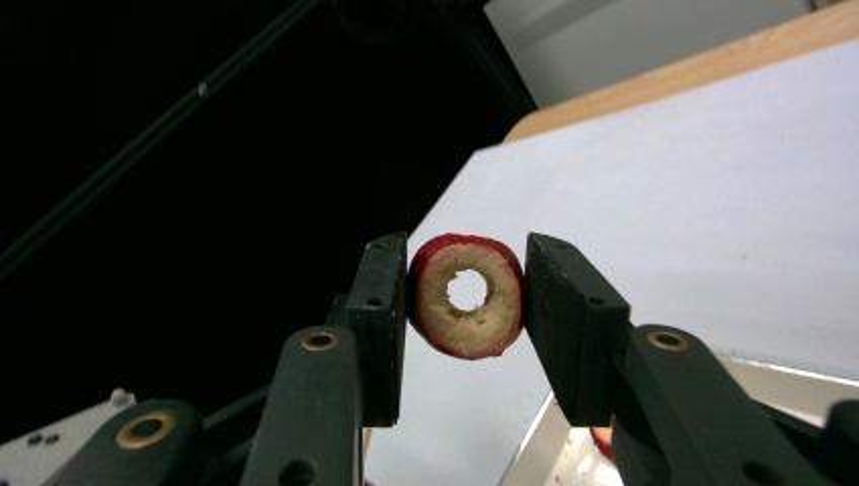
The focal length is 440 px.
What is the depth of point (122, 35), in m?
1.062
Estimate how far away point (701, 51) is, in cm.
134.3
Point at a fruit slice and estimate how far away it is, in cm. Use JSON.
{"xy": [469, 333], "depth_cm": 8.5}
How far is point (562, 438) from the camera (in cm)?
21.2
